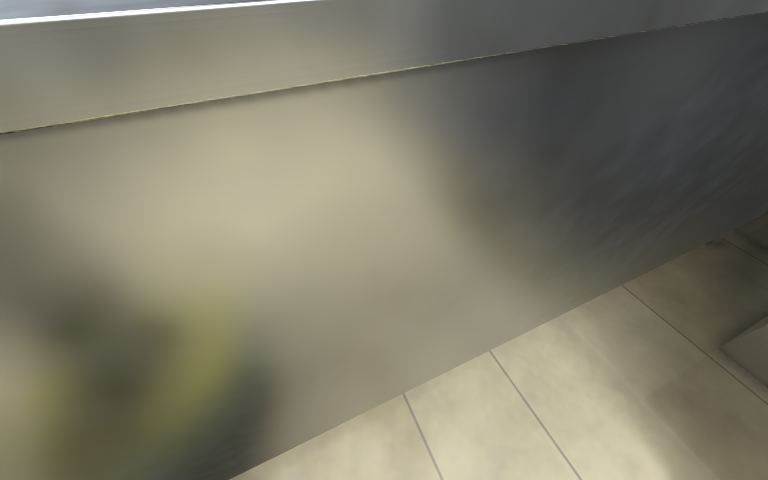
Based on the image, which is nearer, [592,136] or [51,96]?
[51,96]

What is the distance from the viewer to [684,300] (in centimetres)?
102.3

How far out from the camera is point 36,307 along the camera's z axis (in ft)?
0.611

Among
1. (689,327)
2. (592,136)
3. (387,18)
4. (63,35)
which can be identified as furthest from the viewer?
(689,327)

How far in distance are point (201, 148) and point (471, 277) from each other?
36.0 centimetres

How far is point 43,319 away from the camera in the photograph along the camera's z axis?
19.4 cm

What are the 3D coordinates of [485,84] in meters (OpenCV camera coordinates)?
(0.075, -0.115, 0.213)

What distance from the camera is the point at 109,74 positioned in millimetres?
115

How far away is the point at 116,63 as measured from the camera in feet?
0.374

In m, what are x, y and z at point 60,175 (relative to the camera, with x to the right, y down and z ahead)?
(-0.163, -0.033, 0.146)

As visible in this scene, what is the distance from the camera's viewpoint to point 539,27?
0.585 ft

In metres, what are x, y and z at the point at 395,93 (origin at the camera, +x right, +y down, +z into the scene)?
(0.008, -0.096, 0.190)

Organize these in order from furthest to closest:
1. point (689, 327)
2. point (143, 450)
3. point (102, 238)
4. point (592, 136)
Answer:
point (689, 327)
point (143, 450)
point (592, 136)
point (102, 238)

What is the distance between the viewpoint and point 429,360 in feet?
1.972

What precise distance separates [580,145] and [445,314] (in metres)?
0.297

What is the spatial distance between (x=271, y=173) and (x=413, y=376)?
1.880 feet

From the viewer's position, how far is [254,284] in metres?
0.252

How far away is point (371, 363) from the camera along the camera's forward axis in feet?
1.581

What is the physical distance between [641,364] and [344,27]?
1.185 meters

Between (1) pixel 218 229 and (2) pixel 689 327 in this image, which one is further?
(2) pixel 689 327

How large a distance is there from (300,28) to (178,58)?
0.173 ft

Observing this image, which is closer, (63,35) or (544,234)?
(63,35)

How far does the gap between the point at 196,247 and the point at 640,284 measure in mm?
1397
